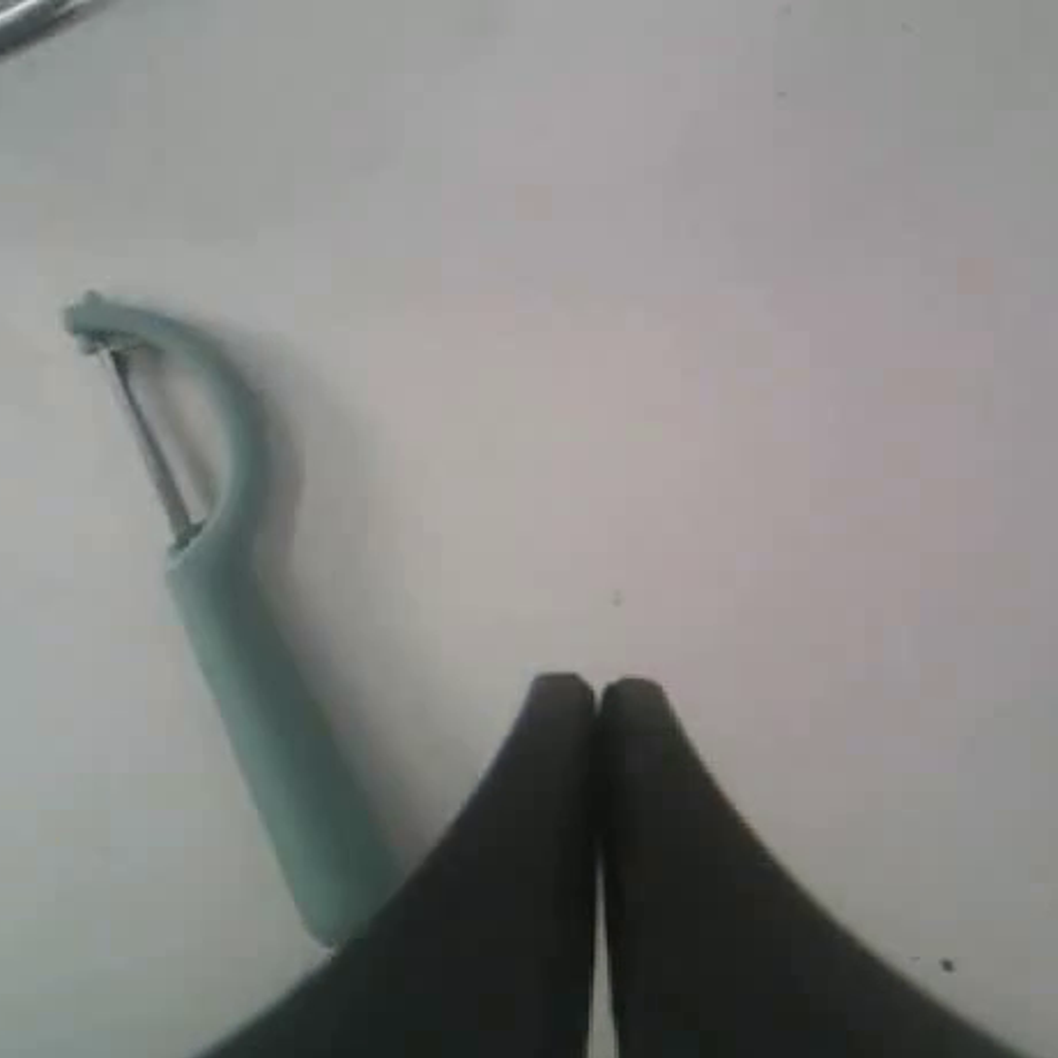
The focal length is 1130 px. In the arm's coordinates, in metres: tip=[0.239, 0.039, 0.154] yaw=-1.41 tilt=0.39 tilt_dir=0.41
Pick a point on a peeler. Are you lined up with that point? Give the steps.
Peeler: pixel (233, 619)
Spot straight below the gripper: (640, 664)
Error right in the picture ≈ -0.093 m
Error up in the picture ≈ 0.008 m
Picture right, in the arm's axes = (cos(yaw), sin(yaw)) = (cos(-1.41), sin(-1.41)) = (0.160, -0.987)
Picture up, in the arm's axes = (-sin(yaw), cos(yaw)) = (0.987, 0.160)
Move = error right * picture right + error up * picture up = -0.093 * (0.160, -0.987) + 0.008 * (0.987, 0.160) = (-0.007, 0.093) m
New position = tip + move = (0.239, 0.039) + (-0.007, 0.093) = (0.232, 0.132) m
Distance to move = sqrt((-0.007)^2 + 0.093^2) = 0.093 m
Lined up (within 0.02 m)? 0.093 >= 0.02, so no
